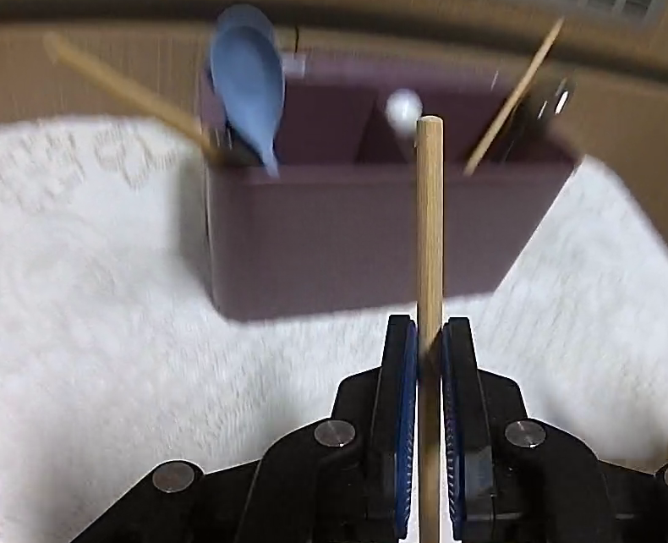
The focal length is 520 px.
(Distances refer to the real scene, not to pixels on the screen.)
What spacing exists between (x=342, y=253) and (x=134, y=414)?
12.8 cm

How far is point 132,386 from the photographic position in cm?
23.8

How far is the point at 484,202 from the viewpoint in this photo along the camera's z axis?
0.245 m

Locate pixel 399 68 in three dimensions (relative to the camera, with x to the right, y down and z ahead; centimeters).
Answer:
(3.5, -11.3, 27.3)

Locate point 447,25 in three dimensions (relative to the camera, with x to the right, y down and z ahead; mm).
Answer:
(75, -168, 321)

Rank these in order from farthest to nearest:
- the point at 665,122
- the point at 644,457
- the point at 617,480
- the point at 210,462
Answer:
the point at 665,122 → the point at 644,457 → the point at 210,462 → the point at 617,480

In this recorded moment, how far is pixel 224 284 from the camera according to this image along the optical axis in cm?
25.3

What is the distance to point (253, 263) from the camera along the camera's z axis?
9.40 inches

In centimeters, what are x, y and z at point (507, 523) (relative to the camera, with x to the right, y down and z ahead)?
(2.4, 4.0, 7.0)

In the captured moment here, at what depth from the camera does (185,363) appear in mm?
253

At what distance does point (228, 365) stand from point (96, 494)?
3.73 inches

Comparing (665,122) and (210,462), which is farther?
(665,122)

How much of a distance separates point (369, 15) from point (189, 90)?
13.0 cm

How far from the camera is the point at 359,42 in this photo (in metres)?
0.325

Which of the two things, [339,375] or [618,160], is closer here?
[339,375]

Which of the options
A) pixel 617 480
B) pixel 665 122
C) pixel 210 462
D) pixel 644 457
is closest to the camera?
pixel 617 480

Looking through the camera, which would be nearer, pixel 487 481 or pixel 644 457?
pixel 487 481

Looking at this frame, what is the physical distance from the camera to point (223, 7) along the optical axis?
28.7cm

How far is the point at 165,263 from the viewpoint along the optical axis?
0.948 feet

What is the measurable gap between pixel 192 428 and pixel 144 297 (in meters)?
0.079

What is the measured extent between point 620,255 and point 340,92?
25.5 cm

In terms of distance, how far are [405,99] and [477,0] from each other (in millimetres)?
114

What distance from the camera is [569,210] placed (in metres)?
0.385
